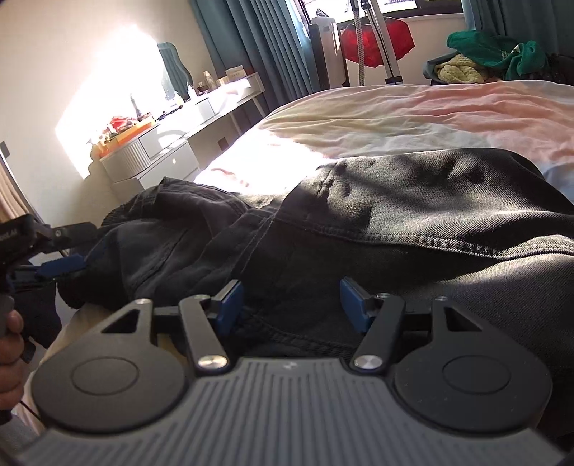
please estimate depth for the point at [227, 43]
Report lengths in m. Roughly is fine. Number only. 1.68
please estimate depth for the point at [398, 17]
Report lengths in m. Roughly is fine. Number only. 1.25
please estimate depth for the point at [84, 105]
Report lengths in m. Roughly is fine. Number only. 1.05
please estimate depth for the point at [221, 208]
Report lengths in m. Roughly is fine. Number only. 0.27
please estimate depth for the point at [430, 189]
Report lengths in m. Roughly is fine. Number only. 0.19
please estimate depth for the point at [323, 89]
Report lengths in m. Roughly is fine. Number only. 1.01
